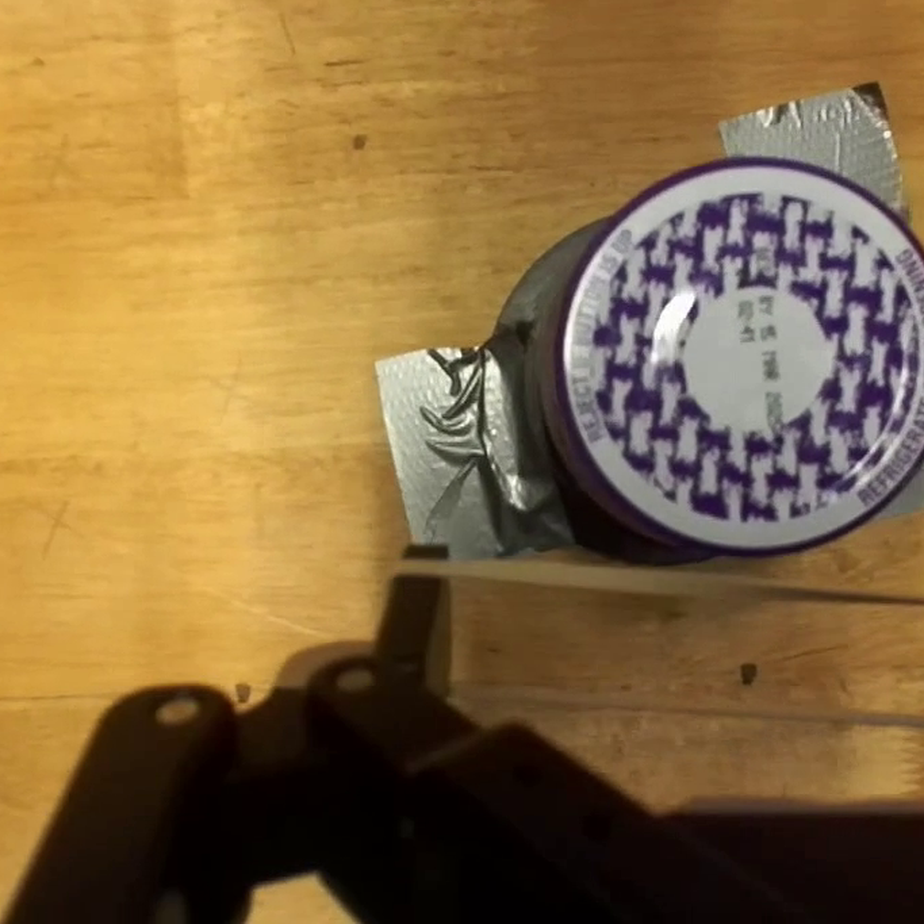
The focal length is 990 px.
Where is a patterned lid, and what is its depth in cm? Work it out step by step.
Location: (755, 330)
Edge pixels: (751, 160), (751, 552)
Span in the image = 552 - 160 = 392 px
Physical span ≈ 6.4 cm
Depth = focal length · physical span / span in the image = 990 · 6.4 / 392 = 16.2 cm
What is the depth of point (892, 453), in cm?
16.1
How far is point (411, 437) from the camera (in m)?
0.298
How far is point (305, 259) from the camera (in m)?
0.298
